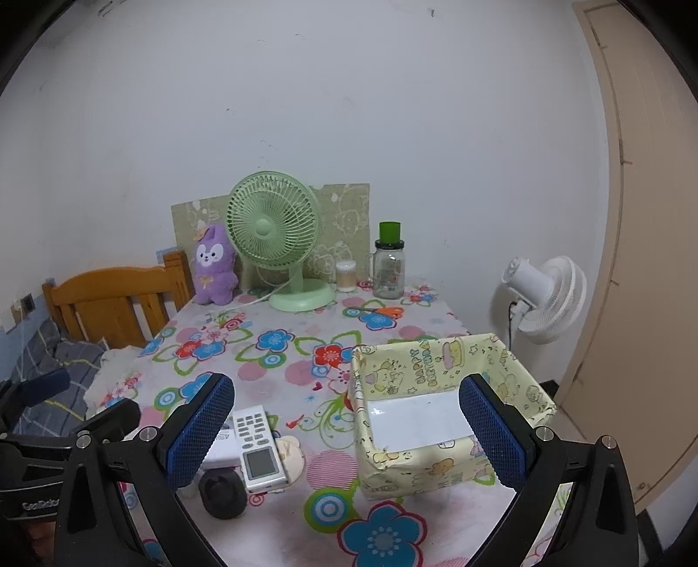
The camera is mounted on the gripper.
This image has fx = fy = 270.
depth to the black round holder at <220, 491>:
21 centimetres
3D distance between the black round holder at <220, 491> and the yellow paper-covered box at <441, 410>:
29 centimetres
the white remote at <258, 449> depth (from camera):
25 centimetres
